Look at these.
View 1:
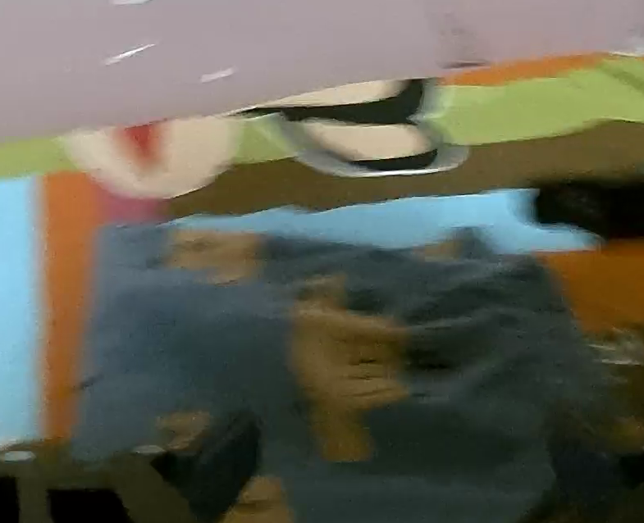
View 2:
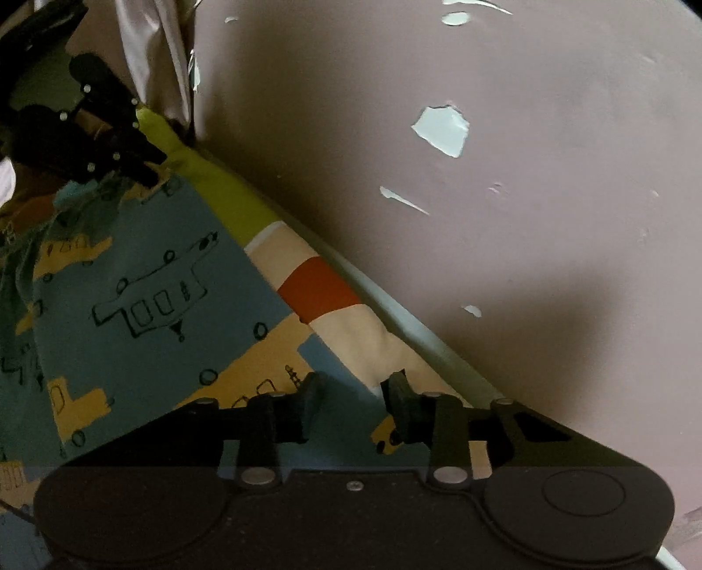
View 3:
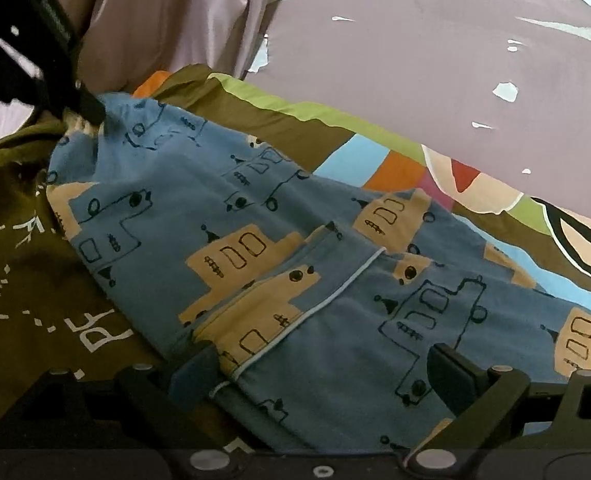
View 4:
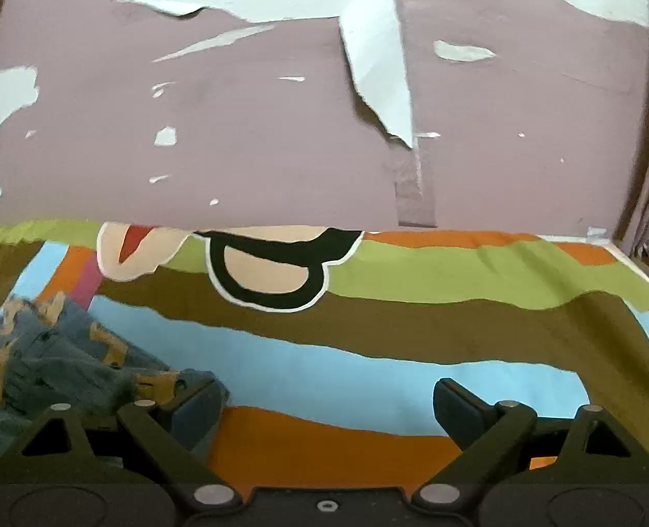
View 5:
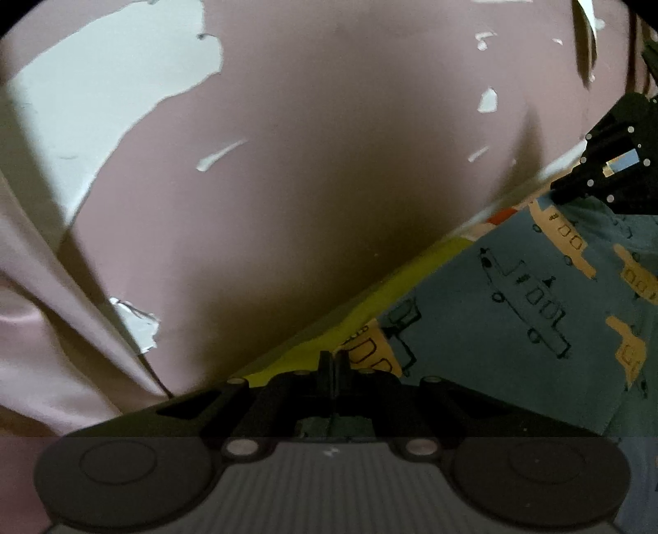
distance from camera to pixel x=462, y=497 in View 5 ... 41mm.
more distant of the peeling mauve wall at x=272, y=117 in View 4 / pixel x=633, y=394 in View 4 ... The peeling mauve wall at x=272, y=117 in View 4.
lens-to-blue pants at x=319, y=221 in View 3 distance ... 247mm.
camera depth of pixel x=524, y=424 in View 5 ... 59mm.
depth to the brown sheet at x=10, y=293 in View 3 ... 165mm.
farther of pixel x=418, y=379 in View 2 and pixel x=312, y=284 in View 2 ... Pixel x=312, y=284 in View 2.
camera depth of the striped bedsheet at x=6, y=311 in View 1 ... 299mm.
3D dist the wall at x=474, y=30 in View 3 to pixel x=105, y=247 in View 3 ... 421mm.
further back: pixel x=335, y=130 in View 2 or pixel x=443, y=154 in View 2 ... Pixel x=335, y=130 in View 2.
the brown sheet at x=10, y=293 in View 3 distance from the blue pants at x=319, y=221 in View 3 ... 191mm.
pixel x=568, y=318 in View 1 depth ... 260mm.
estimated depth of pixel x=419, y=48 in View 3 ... 401mm.
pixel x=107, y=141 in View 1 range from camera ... 405mm.
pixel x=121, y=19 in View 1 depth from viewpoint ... 421mm.
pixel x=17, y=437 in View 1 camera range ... 243mm.
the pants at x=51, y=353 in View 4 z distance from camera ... 191mm.
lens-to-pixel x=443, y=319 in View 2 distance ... 216mm.
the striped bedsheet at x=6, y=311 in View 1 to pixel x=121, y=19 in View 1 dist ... 240mm.
